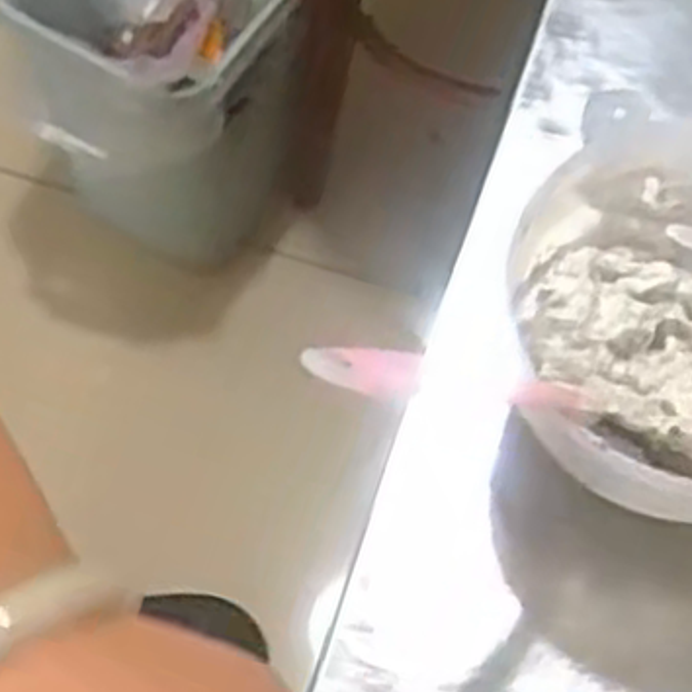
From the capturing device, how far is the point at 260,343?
153.3cm

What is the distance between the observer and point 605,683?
42.5 cm

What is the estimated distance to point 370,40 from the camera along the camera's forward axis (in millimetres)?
1412

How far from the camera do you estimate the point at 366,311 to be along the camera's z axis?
150.2 cm

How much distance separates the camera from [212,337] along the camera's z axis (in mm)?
1540

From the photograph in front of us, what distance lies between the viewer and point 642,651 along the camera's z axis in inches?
17.42

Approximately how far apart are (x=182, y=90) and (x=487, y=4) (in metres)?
0.763

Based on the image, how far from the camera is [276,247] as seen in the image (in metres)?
1.502

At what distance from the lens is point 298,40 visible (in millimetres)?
1424

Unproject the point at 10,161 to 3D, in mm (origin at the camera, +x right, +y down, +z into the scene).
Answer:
(-373, -203, 1554)

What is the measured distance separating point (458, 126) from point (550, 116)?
89.9 centimetres

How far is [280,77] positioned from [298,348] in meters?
0.292

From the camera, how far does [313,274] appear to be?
4.956ft

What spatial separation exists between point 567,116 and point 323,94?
94.4 cm

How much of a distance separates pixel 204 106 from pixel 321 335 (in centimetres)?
39.8

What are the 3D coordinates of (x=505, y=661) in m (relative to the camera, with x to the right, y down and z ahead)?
(0.051, 0.101, 0.428)

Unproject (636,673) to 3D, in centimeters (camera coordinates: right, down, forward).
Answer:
(9.4, 10.6, 43.1)
